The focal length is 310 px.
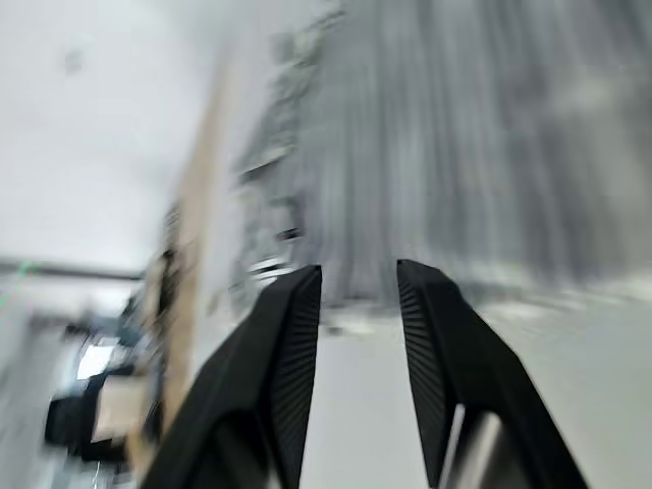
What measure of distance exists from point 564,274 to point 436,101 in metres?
0.12

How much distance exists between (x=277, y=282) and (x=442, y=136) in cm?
14.1

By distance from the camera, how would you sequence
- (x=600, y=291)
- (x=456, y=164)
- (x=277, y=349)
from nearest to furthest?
(x=277, y=349) → (x=600, y=291) → (x=456, y=164)

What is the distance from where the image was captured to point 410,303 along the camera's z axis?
0.08 m

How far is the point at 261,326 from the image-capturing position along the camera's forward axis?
0.209 feet

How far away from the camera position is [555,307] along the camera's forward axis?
11.9 cm

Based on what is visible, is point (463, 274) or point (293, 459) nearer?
point (293, 459)

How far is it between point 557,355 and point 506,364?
79 mm

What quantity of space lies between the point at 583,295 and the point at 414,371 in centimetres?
8.3

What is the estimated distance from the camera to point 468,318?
0.07 m

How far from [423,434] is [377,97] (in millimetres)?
219

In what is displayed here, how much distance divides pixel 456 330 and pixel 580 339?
85mm

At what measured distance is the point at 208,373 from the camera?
0.192 ft

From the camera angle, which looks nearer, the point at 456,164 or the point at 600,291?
the point at 600,291

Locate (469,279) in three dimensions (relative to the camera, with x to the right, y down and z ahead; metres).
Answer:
(0.061, 0.008, 0.142)

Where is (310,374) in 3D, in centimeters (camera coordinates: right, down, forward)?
(-0.7, 2.8, 7.7)

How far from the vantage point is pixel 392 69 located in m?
0.22

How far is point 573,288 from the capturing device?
11.6 cm

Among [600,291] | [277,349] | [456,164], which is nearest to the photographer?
[277,349]

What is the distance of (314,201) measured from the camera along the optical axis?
0.831ft

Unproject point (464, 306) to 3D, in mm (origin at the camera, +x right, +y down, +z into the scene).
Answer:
(28, 10, 68)

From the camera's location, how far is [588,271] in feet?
0.37
